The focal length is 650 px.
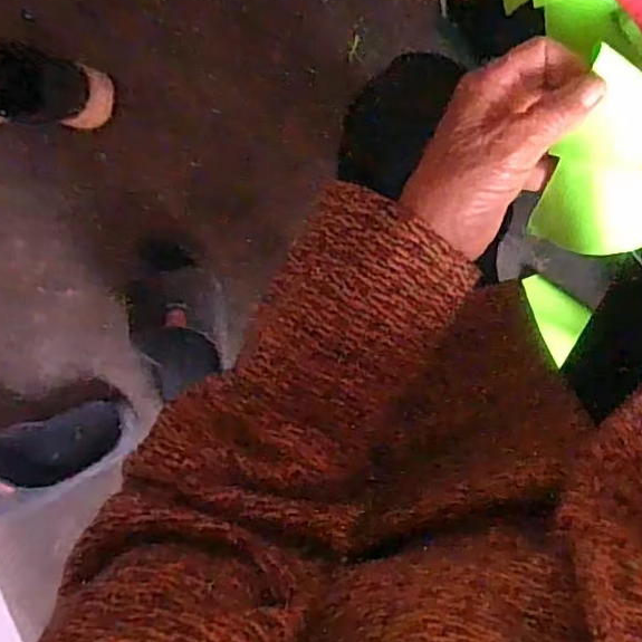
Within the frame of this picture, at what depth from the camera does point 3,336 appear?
105.8cm

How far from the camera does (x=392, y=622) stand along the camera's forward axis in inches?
8.65

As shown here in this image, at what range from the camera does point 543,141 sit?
29.4 centimetres

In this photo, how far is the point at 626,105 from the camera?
30.2 centimetres

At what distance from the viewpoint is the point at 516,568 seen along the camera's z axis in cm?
24.6

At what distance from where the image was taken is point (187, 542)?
28.7 centimetres

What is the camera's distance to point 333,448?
32.7cm

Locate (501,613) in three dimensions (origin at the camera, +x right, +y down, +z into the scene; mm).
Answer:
(66, 106, 220)

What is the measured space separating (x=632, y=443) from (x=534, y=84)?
0.651 ft

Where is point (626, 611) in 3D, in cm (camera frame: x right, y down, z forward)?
(11.0, 10.4, 20.9)

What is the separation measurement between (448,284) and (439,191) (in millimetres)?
45

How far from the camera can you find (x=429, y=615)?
21.5cm

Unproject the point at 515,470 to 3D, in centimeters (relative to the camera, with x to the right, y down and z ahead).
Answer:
(10.8, 8.2, 33.5)

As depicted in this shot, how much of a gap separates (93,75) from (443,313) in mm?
790

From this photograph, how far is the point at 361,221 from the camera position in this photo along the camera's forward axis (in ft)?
1.066
